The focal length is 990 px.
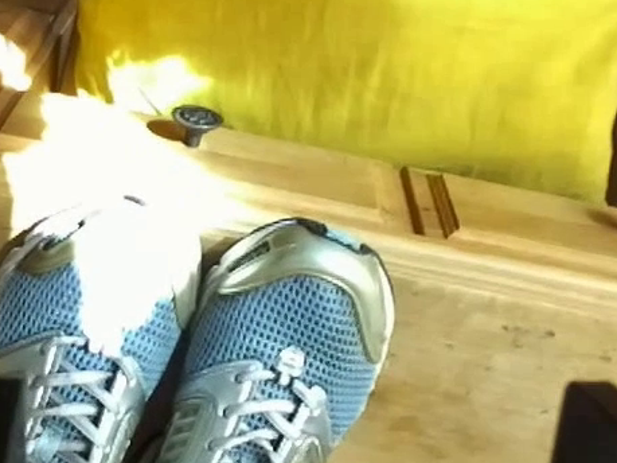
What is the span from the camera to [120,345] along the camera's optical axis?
480 millimetres

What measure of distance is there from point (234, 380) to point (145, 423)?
0.308 feet

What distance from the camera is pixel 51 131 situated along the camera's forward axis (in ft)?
1.842

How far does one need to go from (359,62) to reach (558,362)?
0.257 m

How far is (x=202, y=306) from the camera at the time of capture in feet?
1.650

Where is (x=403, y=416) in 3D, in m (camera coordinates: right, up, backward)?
(0.052, -0.105, -0.576)

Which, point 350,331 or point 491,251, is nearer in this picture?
point 350,331

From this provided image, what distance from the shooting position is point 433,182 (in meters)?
0.633

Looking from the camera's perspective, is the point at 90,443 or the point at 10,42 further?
the point at 10,42

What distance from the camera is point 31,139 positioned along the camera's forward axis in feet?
1.774

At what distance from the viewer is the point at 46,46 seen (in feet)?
2.417

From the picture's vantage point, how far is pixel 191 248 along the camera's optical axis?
49.0cm

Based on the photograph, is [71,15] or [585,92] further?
[71,15]

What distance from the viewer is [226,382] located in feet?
1.585

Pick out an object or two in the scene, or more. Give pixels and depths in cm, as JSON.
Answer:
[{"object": "desk", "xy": [484, 412], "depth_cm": 57.7}]

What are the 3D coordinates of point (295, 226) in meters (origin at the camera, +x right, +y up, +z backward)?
(-0.007, 0.002, -0.478)

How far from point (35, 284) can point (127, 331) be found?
5.2cm

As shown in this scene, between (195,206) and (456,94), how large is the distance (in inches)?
11.14
